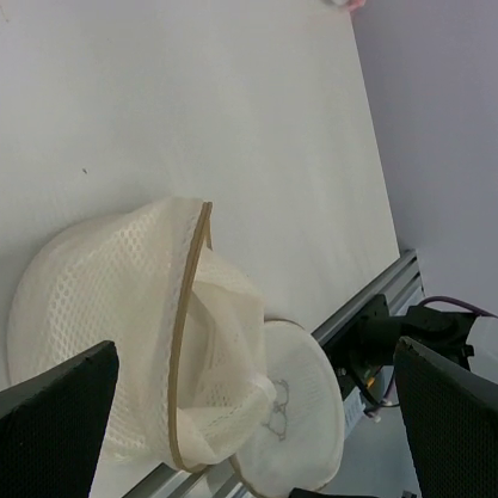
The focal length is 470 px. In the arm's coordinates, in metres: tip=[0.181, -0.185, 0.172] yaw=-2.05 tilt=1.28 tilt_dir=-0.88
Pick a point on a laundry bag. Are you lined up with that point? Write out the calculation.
Laundry bag: pixel (136, 280)
Going straight down, the gripper lands at: (3, 361)
Offset right in the picture ≈ 0.053 m
Offset up in the picture ≈ 0.048 m
Picture right, in the arm's axes = (cos(yaw), sin(yaw)) = (cos(-2.05), sin(-2.05)) = (-0.461, -0.887)
Picture up, in the arm's axes = (-sin(yaw), cos(yaw)) = (0.887, -0.461)
Move = offset right × picture right + offset up × picture up = 0.053 × (-0.461, -0.887) + 0.048 × (0.887, -0.461) = (0.018, -0.069) m
Target = tip + move = (0.181, -0.185) + (0.018, -0.069) = (0.199, -0.254) m
Length of the move = √(0.018² + (-0.069)²) = 0.071 m
Lined up (within 0.02 m)? 0.071 ≥ 0.02, so no
